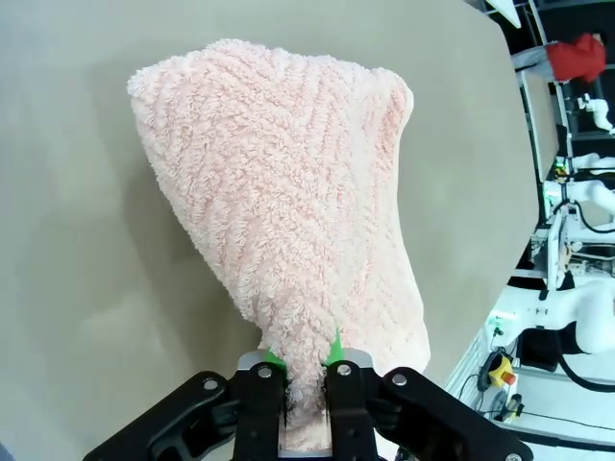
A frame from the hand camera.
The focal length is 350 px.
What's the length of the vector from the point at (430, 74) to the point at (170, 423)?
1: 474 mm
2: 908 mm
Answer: 1
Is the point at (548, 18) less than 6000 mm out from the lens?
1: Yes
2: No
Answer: 1
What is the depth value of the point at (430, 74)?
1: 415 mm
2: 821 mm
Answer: 1
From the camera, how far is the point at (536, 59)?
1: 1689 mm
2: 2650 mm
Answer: 2
